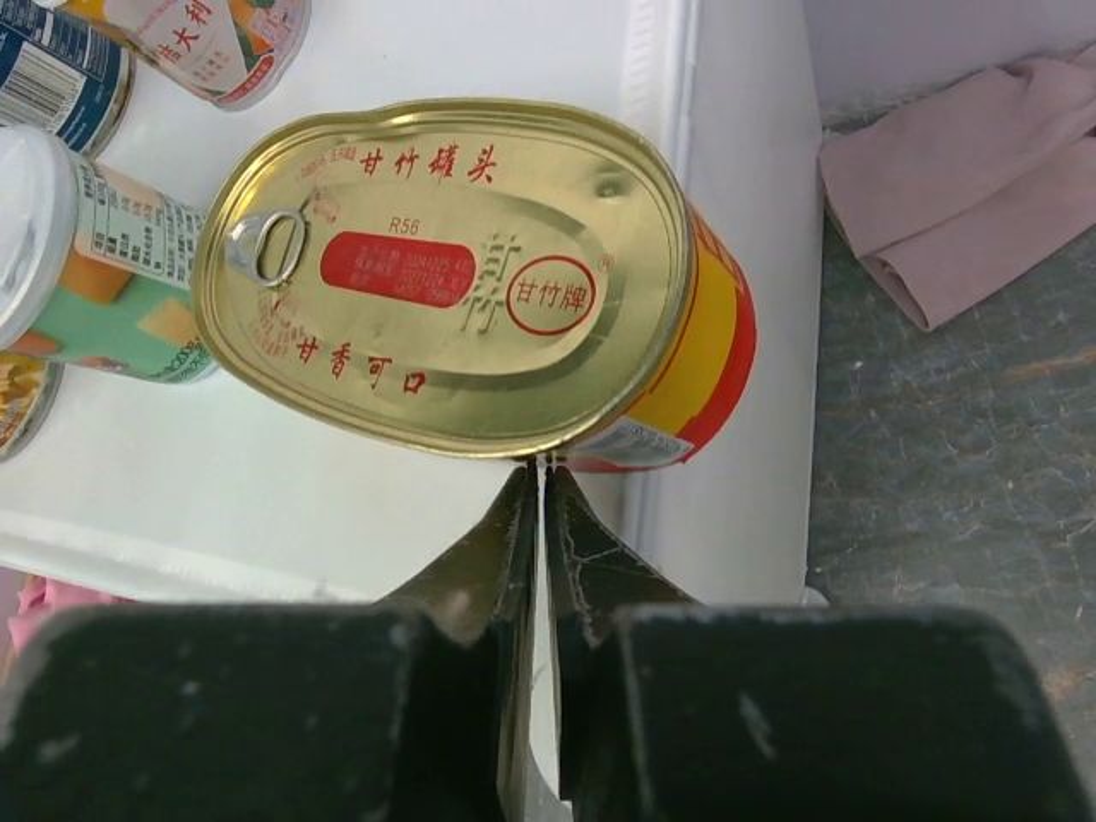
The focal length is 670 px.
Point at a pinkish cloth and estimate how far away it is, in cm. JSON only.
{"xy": [956, 192], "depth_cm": 38.5}
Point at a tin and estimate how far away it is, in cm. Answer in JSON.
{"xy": [466, 278], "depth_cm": 13.4}
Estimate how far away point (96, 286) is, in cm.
19.5
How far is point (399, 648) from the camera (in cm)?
3.2
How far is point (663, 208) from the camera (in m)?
0.116
